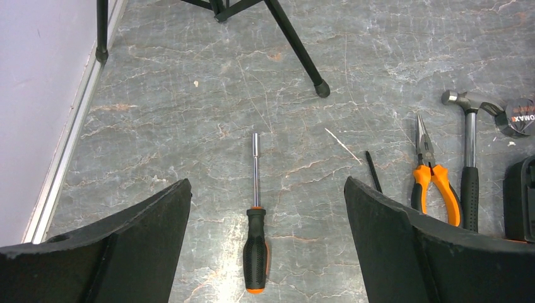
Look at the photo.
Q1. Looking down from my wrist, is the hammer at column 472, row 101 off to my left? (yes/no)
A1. no

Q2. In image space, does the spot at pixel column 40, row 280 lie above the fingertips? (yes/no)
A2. No.

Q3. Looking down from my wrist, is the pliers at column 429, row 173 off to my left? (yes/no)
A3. no

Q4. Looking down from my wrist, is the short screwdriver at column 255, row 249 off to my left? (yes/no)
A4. yes

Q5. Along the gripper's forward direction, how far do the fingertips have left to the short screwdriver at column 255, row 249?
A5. 3.4 cm along the approach axis.

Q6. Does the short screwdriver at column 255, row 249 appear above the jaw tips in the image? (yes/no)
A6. No.

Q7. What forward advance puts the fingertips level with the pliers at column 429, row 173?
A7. Roughly 11.8 cm ahead of the tips.

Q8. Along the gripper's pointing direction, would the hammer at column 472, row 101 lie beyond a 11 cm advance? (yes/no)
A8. yes

